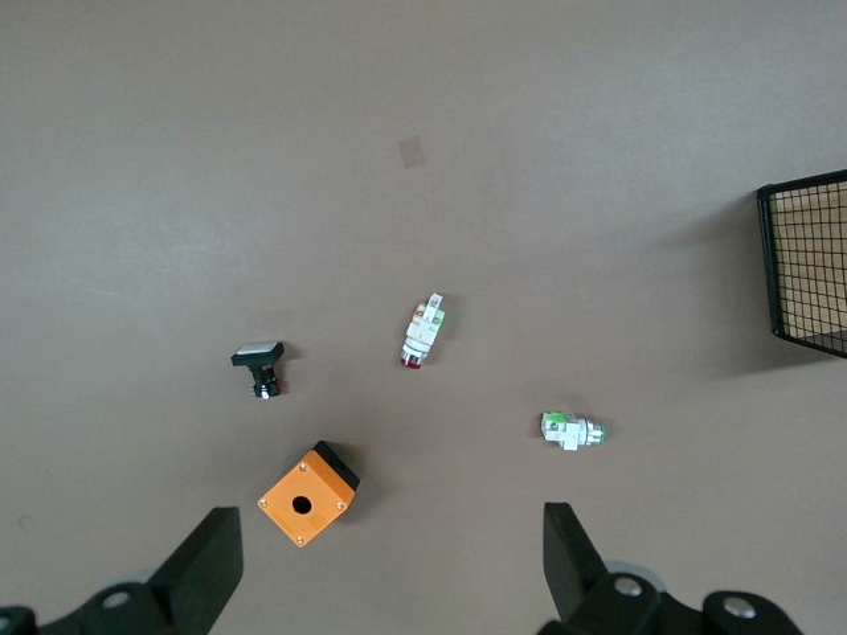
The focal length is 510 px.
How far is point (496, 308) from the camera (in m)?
0.56
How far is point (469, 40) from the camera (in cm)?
52.3
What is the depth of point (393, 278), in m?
0.57
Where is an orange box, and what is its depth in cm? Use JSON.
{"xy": [312, 495], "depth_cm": 55.6}
